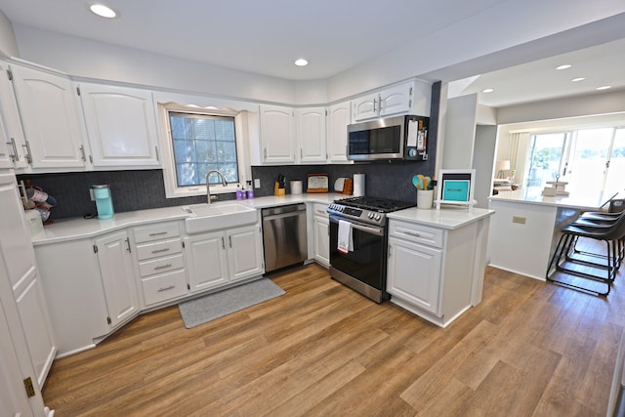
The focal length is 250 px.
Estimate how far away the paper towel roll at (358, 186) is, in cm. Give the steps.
Endpoints: (359, 173), (358, 196)
Real size ≈ 31.9 cm
Size in pixels = √((359 - 358)² + (196 - 173)²) = 23 px
Depth = focal length × real size / size in pixels = 250 × 31.9 / 23 = 346.7 cm
